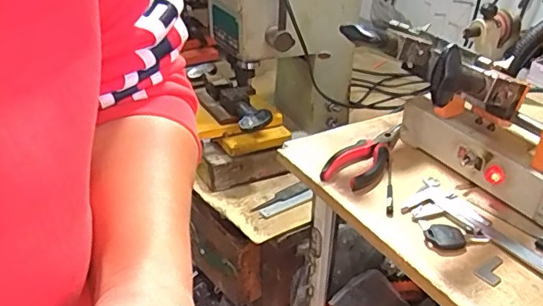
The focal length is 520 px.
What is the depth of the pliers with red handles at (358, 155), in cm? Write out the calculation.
Endpoints: (319, 174), (400, 137)
True size ≈ 10.0 cm
Size in pixels = √((400 - 319)² + (174 - 137)²) = 89 px
Distance = focal length × true size / size in pixels = 520 × 10.0 / 89 = 58.4 cm
